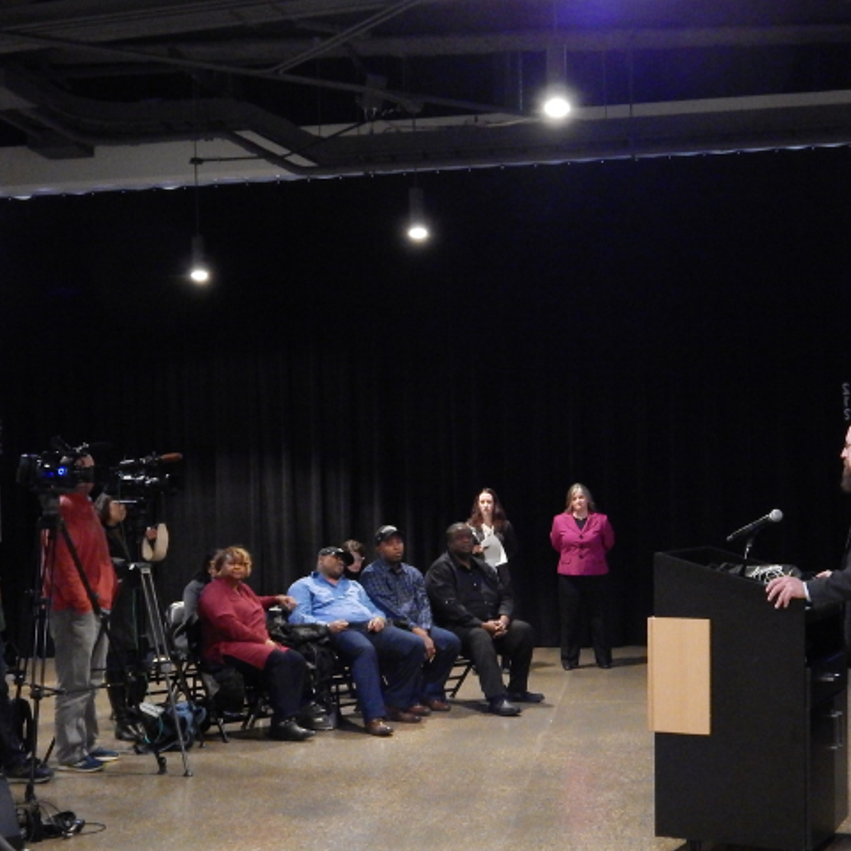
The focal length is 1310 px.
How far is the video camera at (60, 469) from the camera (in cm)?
560.5
